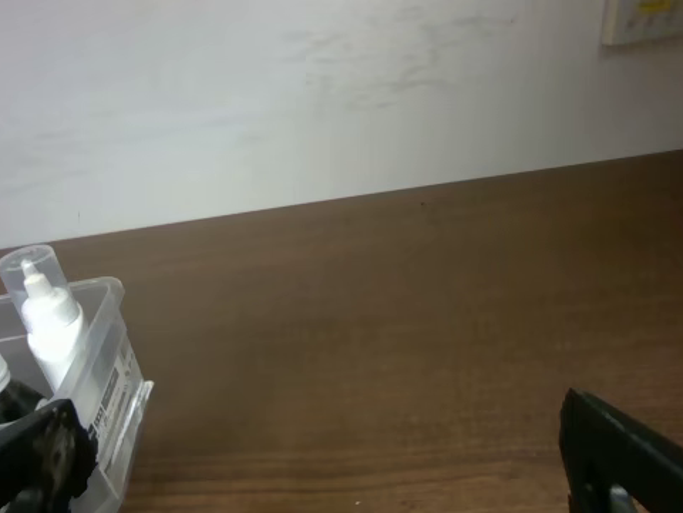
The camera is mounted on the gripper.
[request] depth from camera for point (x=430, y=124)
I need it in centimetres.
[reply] Point (x=430, y=124) sits about 59.5 cm away.
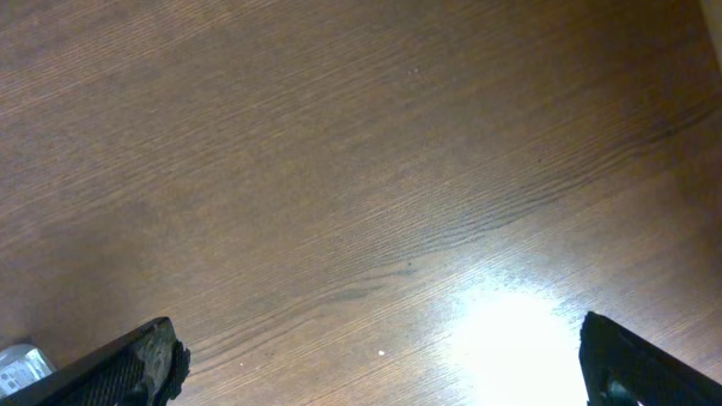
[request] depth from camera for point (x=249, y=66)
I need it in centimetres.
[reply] Point (x=249, y=66) sits about 34.1 cm away.
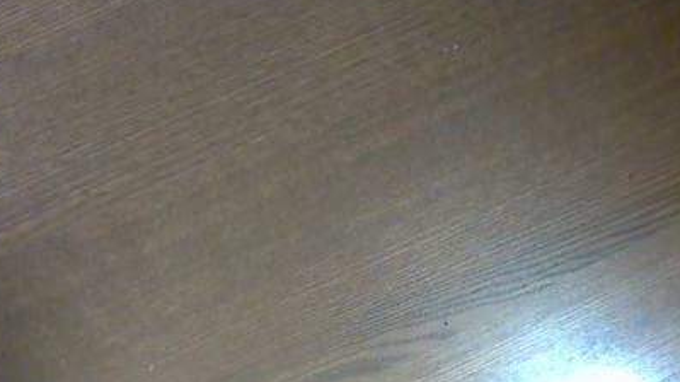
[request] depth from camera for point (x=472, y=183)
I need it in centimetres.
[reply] Point (x=472, y=183) sits about 36.2 cm away.
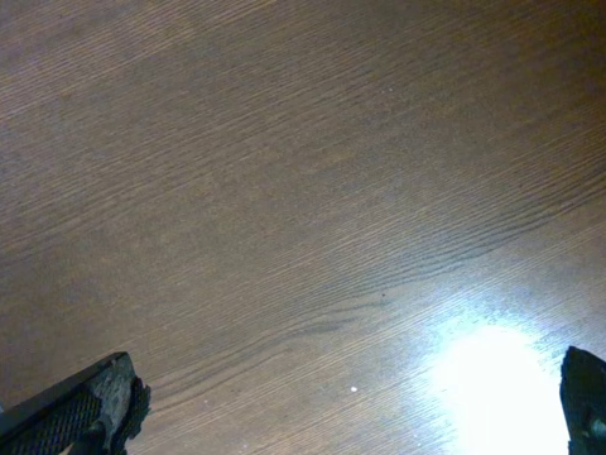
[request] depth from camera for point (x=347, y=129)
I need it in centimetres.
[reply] Point (x=347, y=129) sits about 35.3 cm away.
